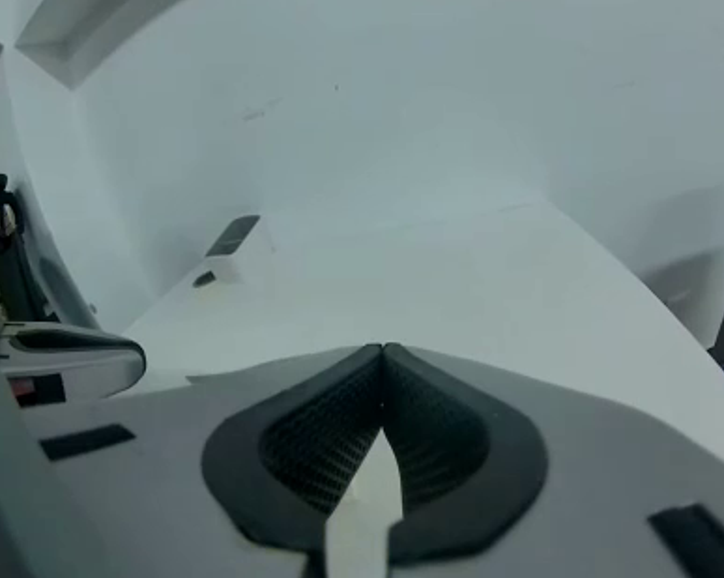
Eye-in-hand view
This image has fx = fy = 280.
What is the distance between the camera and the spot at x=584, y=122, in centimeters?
34.9 centimeters
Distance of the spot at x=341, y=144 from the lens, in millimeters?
456 millimeters
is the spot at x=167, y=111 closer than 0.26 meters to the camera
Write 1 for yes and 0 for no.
0
